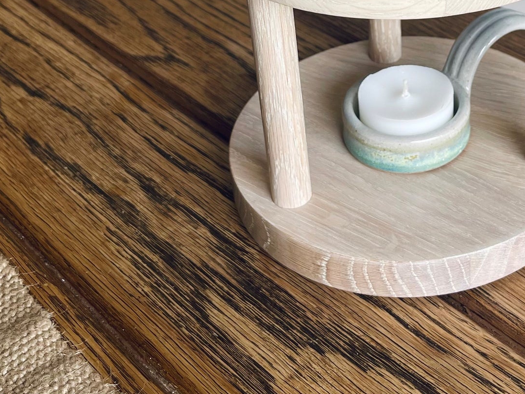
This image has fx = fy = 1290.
> How wide do my fingers need to spread to hold the white tealight candle located at column 406, row 100?
I'd say 0.038m.
> How wide do my fingers need to spread to hold the ceramic tealight spoon?
I'd say 0.050m.
> How far does the white tealight candle located at column 406, row 100 lie from the point of view of this shot?
It's about 0.519m away.
> Where along the depth axis is the ceramic tealight spoon, counting from the camera?
0.515m.
> How far apart are the ceramic tealight spoon located at column 455, row 127 and the white tealight candle located at column 406, row 100 in real space, point to point?
~0.023m
